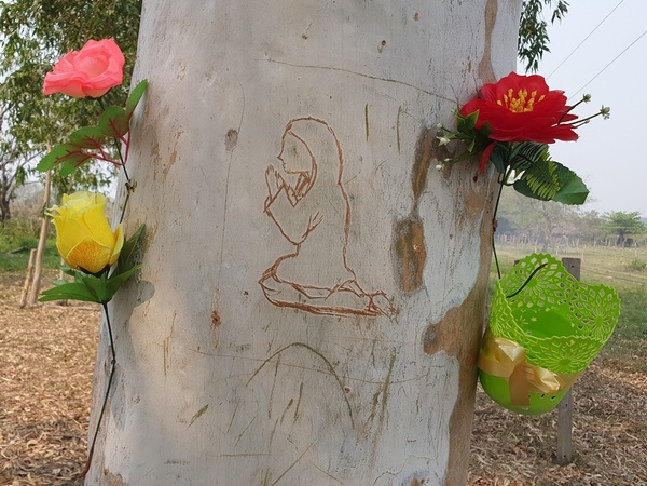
I'm curious how long the red artificial flower @ (523,110) is. Roughly is fine.
Answer: Approximately 0.10 m
What gripper opening do I need for the yellow artificial flower @ (85,232)? Roughly is fine.
Answer: Approximately 0.06 m
Say the depth of the green plastic leaf decoration @ (97,282). Roughly is fine.
Answer: Approximately 0.89 m
Longest visible extent of the green plastic leaf decoration @ (97,282)? Roughly is fine.
Answer: Approximately 0.12 m
Compute the depth of the yellow artificial flower @ (85,232) in camera coordinates. Roughly is fine.
Answer: Approximately 0.89 m
